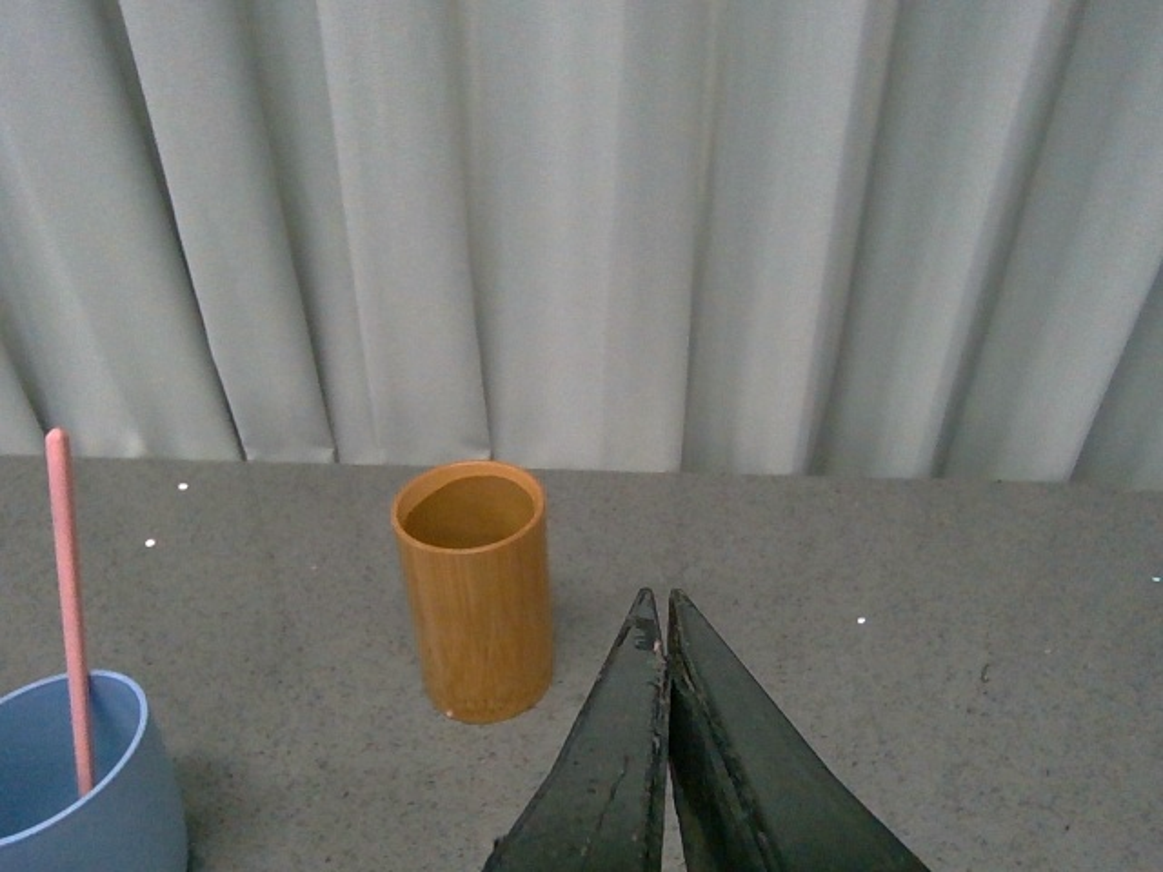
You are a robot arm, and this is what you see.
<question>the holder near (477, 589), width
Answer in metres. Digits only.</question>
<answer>0.075</answer>
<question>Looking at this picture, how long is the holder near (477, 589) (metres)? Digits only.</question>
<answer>0.150</answer>
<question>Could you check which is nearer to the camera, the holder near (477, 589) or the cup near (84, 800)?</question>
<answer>cup</answer>
